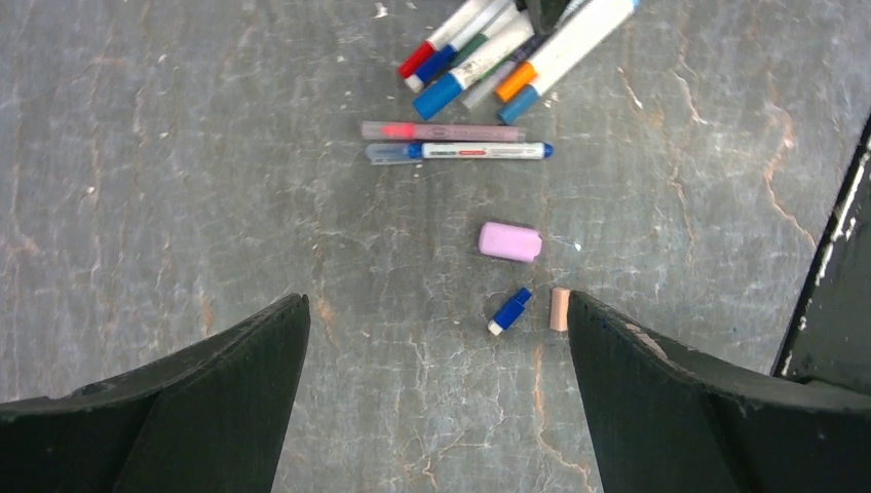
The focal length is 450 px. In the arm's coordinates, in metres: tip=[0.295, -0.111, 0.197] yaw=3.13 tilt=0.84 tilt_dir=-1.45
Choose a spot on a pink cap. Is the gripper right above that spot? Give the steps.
Pink cap: at (506, 241)
Where the gripper would land: (474, 258)
Gap right in the picture ≈ 0.024 m
Gap up in the picture ≈ 0.014 m
Picture right, in the arm's axes = (cos(yaw), sin(yaw)) = (cos(3.13), sin(3.13)) = (-1.000, 0.012)
Picture up, in the arm's axes = (-sin(yaw), cos(yaw)) = (-0.012, -1.000)
Move = gap right × picture right + gap up × picture up = 0.024 × (-1.000, 0.012) + 0.014 × (-0.012, -1.000) = (-0.024, -0.014) m
New position = tip + move = (0.295, -0.111) + (-0.024, -0.014) = (0.271, -0.125) m
Distance to move = √((-0.024)² + (-0.014)²) = 0.028 m
Lined up (within 0.02 m)? 0.028 ≥ 0.02, so no
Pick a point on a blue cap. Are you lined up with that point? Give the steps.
Blue cap: at (446, 89)
Where the gripper would land: (474, 258)
Gap right in the picture ≈ -0.014 m
Gap up in the picture ≈ 0.113 m
Picture right, in the arm's axes = (cos(yaw), sin(yaw)) = (cos(3.13), sin(3.13)) = (-1.000, 0.012)
Picture up, in the arm's axes = (-sin(yaw), cos(yaw)) = (-0.012, -1.000)
Move = gap right × picture right + gap up × picture up = -0.014 × (-1.000, 0.012) + 0.113 × (-0.012, -1.000) = (0.013, -0.113) m
New position = tip + move = (0.295, -0.111) + (0.013, -0.113) = (0.308, -0.224) m
Distance to move = √(0.013² + (-0.113)²) = 0.114 m
Lined up (within 0.02 m)? 0.114 ≥ 0.02, so no
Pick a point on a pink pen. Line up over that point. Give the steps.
Pink pen: at (379, 130)
Where the gripper would land: (474, 258)
Gap right in the picture ≈ -0.069 m
Gap up in the picture ≈ 0.095 m
Picture right, in the arm's axes = (cos(yaw), sin(yaw)) = (cos(3.13), sin(3.13)) = (-1.000, 0.012)
Picture up, in the arm's axes = (-sin(yaw), cos(yaw)) = (-0.012, -1.000)
Move = gap right × picture right + gap up × picture up = -0.069 × (-1.000, 0.012) + 0.095 × (-0.012, -1.000) = (0.068, -0.096) m
New position = tip + move = (0.295, -0.111) + (0.068, -0.096) = (0.363, -0.207) m
Distance to move = √(0.068² + (-0.096)²) = 0.118 m
Lined up already (within 0.02 m)? 0.118 ≥ 0.02, so no
